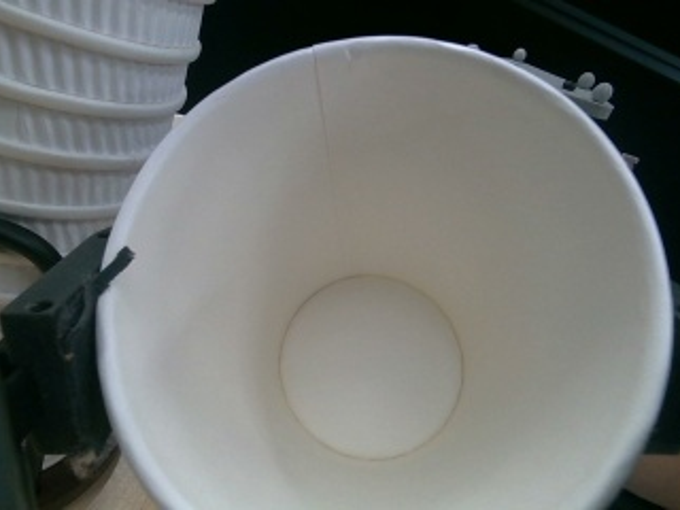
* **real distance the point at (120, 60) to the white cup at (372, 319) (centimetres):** 9.2
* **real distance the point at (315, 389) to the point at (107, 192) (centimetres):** 7.9
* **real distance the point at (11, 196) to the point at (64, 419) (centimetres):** 6.8
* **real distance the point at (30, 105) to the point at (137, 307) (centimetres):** 6.0
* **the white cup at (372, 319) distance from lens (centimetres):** 13.1
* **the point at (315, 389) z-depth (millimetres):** 126
